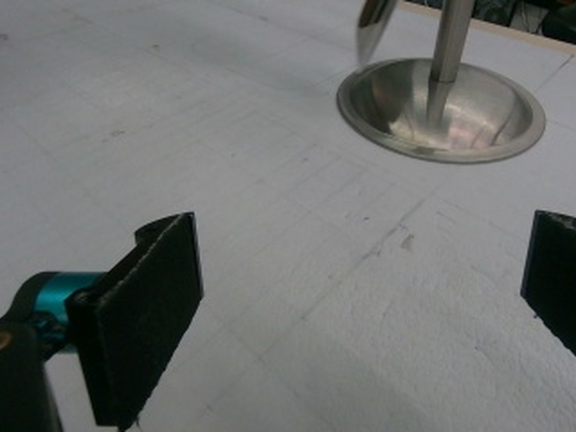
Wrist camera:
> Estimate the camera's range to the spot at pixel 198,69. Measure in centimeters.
33.5 centimeters
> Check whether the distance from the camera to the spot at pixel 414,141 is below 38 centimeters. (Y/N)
Y
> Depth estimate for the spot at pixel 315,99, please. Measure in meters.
0.290 meters
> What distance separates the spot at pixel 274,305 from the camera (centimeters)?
16.6 centimeters
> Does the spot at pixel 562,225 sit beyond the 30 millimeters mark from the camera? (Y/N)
Y
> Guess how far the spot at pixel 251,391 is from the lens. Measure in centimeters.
14.1 centimeters
